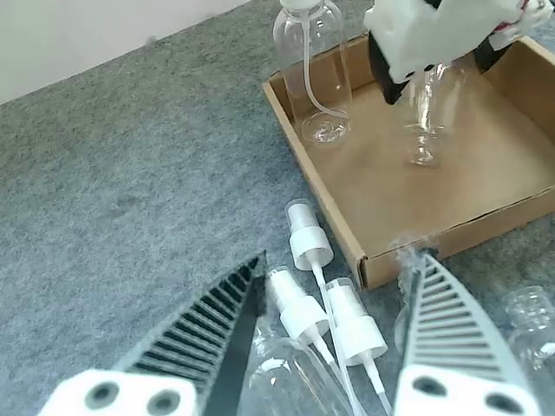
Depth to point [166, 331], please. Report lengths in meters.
0.095
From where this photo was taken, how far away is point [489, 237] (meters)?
0.214
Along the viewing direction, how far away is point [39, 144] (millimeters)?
364
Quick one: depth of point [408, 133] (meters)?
0.267
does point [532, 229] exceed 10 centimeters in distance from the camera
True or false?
True.
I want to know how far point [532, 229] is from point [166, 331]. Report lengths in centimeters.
20.6
